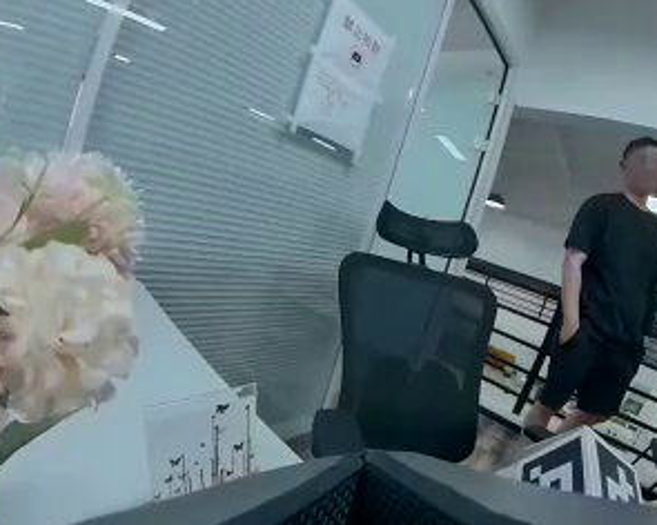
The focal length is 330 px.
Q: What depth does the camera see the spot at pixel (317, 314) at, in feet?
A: 4.3 feet.
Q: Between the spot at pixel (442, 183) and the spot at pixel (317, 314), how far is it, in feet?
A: 3.4 feet.
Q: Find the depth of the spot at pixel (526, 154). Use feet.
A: 10.8 feet.
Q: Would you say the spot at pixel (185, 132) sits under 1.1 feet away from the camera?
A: Nope.
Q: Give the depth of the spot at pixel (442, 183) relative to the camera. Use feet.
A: 5.8 feet.
